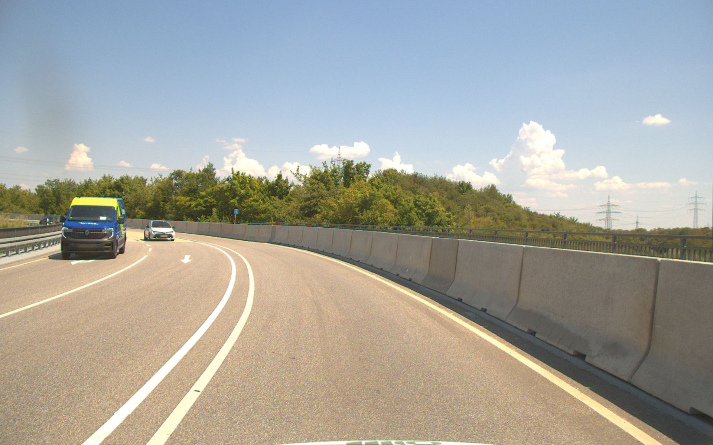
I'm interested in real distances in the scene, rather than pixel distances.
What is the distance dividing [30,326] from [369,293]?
21.6ft

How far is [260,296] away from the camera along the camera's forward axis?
12.4 meters

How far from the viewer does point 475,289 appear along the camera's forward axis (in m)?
11.1

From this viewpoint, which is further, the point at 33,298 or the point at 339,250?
the point at 339,250

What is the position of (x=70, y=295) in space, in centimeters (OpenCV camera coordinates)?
(-616, 154, 1264)

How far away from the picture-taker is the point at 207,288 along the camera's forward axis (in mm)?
13797

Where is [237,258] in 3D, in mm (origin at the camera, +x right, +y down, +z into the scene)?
(-5129, 1559, 24581)

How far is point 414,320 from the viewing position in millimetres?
9247

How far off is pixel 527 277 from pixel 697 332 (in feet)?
12.8

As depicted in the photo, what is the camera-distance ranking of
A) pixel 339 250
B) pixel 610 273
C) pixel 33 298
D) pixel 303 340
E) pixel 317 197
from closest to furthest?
pixel 610 273 → pixel 303 340 → pixel 33 298 → pixel 339 250 → pixel 317 197

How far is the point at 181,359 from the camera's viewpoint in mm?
6639

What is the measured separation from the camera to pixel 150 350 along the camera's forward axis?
7064 millimetres

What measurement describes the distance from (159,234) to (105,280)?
95.2 ft

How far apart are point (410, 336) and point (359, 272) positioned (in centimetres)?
1032

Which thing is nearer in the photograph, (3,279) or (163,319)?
(163,319)

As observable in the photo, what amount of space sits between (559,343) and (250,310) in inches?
213

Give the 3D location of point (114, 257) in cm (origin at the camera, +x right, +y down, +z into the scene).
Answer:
(-1051, 156, 2546)

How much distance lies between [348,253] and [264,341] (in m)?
17.2

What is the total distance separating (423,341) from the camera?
7701 mm

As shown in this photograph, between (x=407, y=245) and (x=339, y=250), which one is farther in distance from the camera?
(x=339, y=250)

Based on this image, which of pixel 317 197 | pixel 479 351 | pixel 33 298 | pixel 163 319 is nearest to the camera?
pixel 479 351

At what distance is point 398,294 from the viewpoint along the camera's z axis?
12.7m

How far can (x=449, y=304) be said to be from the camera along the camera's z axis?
37.0 ft
